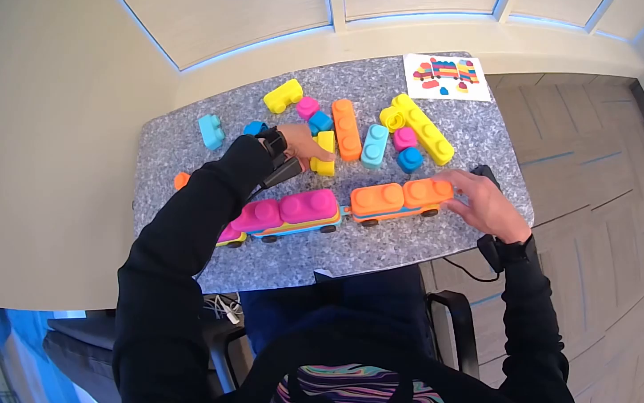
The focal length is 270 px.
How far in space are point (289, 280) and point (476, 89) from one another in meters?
0.62

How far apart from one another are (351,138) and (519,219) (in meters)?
0.35

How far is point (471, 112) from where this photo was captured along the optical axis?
21.76 inches

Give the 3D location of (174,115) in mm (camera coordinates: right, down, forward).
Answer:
(-432, -236, 681)

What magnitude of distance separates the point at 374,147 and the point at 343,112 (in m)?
0.10

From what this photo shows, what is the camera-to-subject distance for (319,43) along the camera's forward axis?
1.09 m

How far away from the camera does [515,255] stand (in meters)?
0.33

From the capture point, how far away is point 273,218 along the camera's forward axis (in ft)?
1.46

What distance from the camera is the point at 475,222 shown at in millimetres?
384

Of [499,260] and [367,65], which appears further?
[367,65]

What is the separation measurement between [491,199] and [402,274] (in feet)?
1.04

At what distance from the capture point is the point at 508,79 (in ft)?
4.12

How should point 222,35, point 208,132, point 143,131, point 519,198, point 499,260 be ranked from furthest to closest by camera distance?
1. point 222,35
2. point 143,131
3. point 208,132
4. point 519,198
5. point 499,260

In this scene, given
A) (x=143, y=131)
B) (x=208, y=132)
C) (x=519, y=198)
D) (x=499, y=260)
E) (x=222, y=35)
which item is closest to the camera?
(x=499, y=260)

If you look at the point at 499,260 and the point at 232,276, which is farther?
the point at 232,276

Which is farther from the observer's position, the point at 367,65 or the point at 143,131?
the point at 143,131

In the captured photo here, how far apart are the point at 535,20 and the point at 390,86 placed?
1.35 meters

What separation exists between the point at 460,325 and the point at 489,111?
49.6 cm

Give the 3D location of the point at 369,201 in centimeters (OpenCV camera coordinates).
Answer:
(7.8, 0.0, 44.5)

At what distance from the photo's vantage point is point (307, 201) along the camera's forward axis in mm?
424

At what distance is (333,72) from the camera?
0.63 metres

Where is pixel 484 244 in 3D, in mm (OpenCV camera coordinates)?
(264, 75, 388)

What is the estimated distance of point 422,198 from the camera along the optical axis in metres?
0.44
